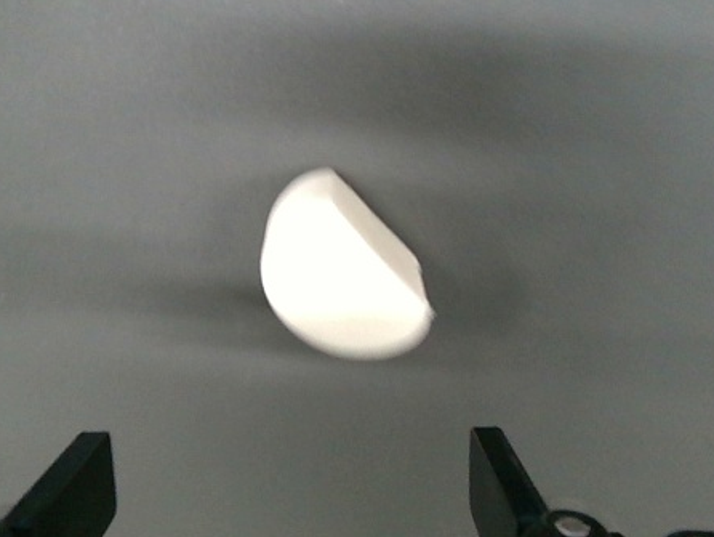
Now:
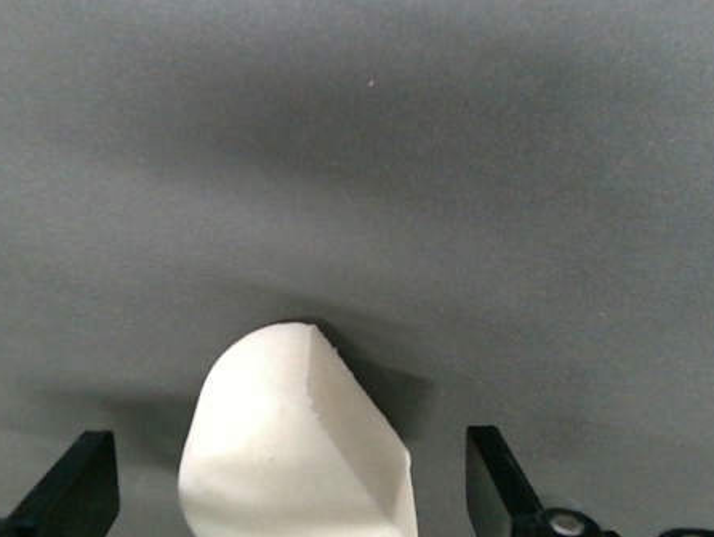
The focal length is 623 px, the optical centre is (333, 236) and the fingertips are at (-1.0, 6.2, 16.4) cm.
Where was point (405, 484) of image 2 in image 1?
[416, 277]
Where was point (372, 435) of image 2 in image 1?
[388, 241]
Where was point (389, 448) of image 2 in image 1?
[402, 252]
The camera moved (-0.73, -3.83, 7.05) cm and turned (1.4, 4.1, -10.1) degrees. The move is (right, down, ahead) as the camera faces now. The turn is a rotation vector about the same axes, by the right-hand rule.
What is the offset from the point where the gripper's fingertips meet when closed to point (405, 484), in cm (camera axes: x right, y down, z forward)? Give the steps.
In image 1: (416, 277)
Lens distortion: small
Without the rotation = (416, 277) rotated by (-1.4, -4.1, 10.1) degrees = (362, 302)
Shift in y = 302 − 484 = -182 px
Pixels from centre = 302 − 236 = 66 px
Depth = (focal length × move down − pixels from centre × move ahead) / shift = (623 × (-3.83) − 66 × 7.05) / (-182) = (-2386.09 − 465.3) / (-182) = -2851.39 / (-182) = 15.7 cm
Right of the camera = (x − centre x) × depth / focal length = (405 − 333) × 15.7 / 623 = 1.8 cm
Down from the camera = (y − centre y) × depth / focal length = (484 − 236) × 15.7 / 623 = 6.2 cm
From the fingertips = (right, down, depth) − fingertips = (1.8, 6.2, 15.7) − (-1.0, 6.2, 16.4) = (2.8, 0.0, -0.7) cm
Is that point where the fingertips would close? maybe
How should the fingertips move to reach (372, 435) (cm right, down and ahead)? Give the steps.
In image 1: (388, 241)
Lens distortion: small
Without the rotation = (388, 241) rotated by (-1.4, -4.1, 10.1) degrees = (340, 262)
Shift in y = 262 − 435 = -173 px
Pixels from centre = 262 − 236 = 26 px
Depth = (focal length × move down − pixels from centre × move ahead) / shift = (623 × (-3.83) − 26 × 7.05) / (-173) = (-2386.09 − 183.3) / (-173) = -2569.39 / (-173) = 14.9 cm
Right of the camera = (x − centre x) × depth / focal length = (372 − 333) × 14.9 / 623 = 0.9 cm
Down from the camera = (y − centre y) × depth / focal length = (435 − 236) × 14.9 / 623 = 4.8 cm
From the fingertips = (right, down, depth) − fingertips = (0.9, 4.8, 14.9) − (-1.0, 6.2, 16.4) = (1.9, -1.4, -1.5) cm
Is that point where the fingertips would close? maybe
